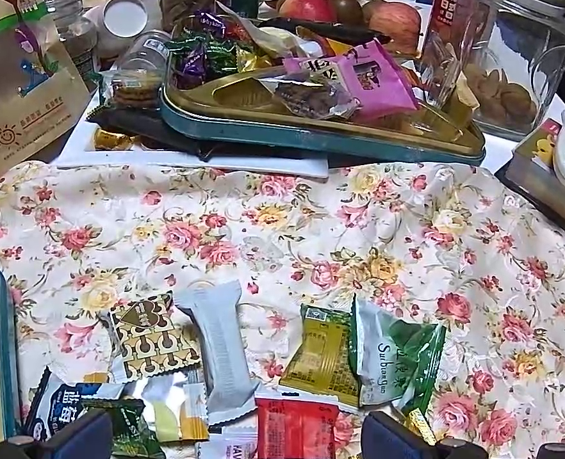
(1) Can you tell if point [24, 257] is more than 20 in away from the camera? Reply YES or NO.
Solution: NO
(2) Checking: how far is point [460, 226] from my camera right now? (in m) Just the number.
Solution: 0.378
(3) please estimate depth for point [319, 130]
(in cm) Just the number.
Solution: 38.8
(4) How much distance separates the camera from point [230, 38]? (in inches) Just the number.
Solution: 17.3
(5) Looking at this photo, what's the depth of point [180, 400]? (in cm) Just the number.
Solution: 24.5
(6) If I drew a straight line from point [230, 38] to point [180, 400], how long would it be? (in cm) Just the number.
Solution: 34.2
